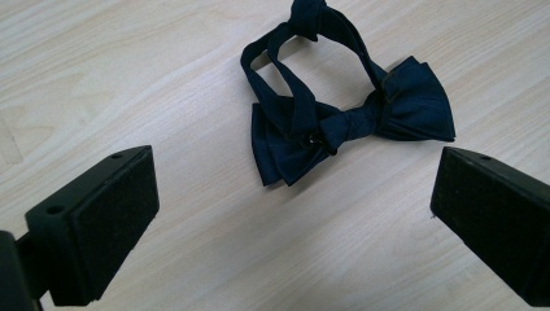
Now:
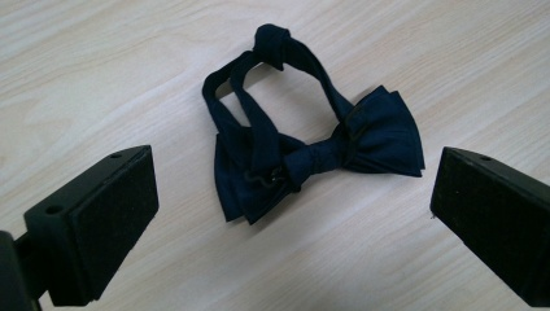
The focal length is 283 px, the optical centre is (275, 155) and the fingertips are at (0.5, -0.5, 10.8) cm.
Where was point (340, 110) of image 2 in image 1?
[376, 75]
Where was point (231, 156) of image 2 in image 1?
[271, 120]
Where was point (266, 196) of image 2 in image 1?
[305, 158]
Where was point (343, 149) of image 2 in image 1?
[377, 115]
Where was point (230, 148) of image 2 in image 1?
[269, 114]
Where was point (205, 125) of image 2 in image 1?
[242, 95]
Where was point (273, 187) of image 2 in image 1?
[311, 149]
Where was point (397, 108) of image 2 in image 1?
[427, 78]
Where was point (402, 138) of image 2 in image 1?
[434, 105]
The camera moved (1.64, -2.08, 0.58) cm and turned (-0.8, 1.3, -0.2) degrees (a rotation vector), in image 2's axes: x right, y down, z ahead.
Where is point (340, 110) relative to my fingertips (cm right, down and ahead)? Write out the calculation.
Match in image 1: (376, 75)
Lens distortion: small
Without the rotation = (376, 75) rotated by (0.8, -1.3, 0.2) degrees = (369, 72)
Parallax in y = 72 - 110 = -38 px
Pixels from centre = 72 - 155 = -83 px
Depth = (focal length × move down - pixels from centre × move ahead) / parallax = (283 × (-2.08) - (-83) × 0.58) / (-38) = (-588.64 - (-48.14)) / (-38) = -540.5 / (-38) = 14.2 cm
Right of the camera = (x - centre x) × depth / focal length = (340 - 275) × 14.2 / 283 = 3.3 cm
Down from the camera = (y - centre y) × depth / focal length = (110 - 155) × 14.2 / 283 = -2.3 cm
Offset = (right, down, depth) - fingertips = (3.3, -2.3, 14.2) - (0.5, -0.5, 10.8) = (2.8, -1.8, 3.4) cm
Between the fingers? no
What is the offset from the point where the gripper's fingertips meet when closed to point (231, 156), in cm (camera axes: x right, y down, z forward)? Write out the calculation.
Match in image 1: (271, 120)
Lens distortion: small
Without the rotation = (271, 120) rotated by (0.8, -1.3, 0.2) degrees = (265, 116)
Parallax in y = 116 - 156 = -40 px
Pixels from centre = 116 - 155 = -39 px
Depth = (focal length × move down - pixels from centre × move ahead) / parallax = (283 × (-2.08) - (-39) × 0.58) / (-40) = (-588.64 - (-22.62)) / (-40) = -566.02 / (-40) = 14.2 cm
Right of the camera = (x - centre x) × depth / focal length = (231 - 275) × 14.2 / 283 = -2.2 cm
Down from the camera = (y - centre y) × depth / focal length = (156 - 155) × 14.2 / 283 = 0.1 cm
Offset = (right, down, depth) - fingertips = (-2.2, 0.1, 14.2) - (0.5, -0.5, 10.8) = (-2.7, 0.6, 3.4) cm
Between the fingers? no
